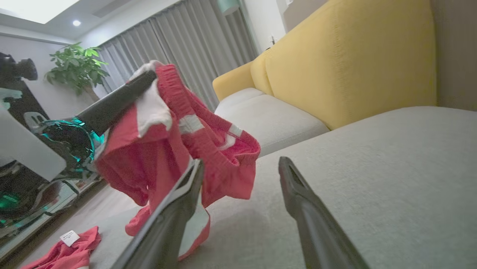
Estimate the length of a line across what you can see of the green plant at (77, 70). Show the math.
Actual size ≈ 66.3 cm
Opposite edges: (72, 89), (84, 48)
Size in the image = √((84 − 72)² + (89 − 48)²) = 43 px
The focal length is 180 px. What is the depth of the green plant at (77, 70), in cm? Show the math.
Distance = focal length × actual size / size in the image = 180 × 66.3 / 43 = 277.5 cm
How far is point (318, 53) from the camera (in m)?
0.564
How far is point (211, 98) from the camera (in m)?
3.627
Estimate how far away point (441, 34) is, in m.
0.460
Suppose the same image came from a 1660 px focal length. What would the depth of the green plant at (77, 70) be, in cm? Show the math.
Distance = focal length × actual size / size in the image = 1660 × 66.3 / 43 = 2559.5 cm
